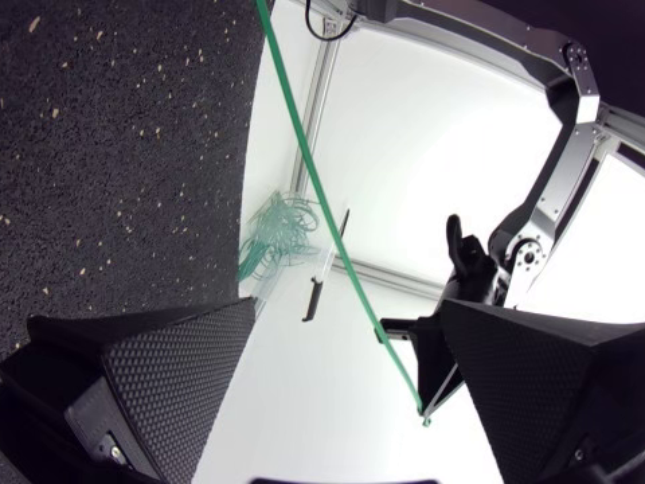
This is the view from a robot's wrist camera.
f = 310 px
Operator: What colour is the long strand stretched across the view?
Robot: The long strand is green.
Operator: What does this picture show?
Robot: A robot gripper's view of a white work surface beside a dark speckled floor, with another robot arm, a long taut strand and a tangle of similar strands.
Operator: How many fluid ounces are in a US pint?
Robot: There are 16 US fluid ounces in a US pint.
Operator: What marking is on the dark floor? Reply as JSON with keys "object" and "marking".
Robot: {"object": "dark floor", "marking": "scattered light specks"}
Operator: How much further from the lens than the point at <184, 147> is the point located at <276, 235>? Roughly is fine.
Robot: Around 0.29 metres
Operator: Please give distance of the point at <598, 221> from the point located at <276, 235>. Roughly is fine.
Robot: Around 0.85 metres
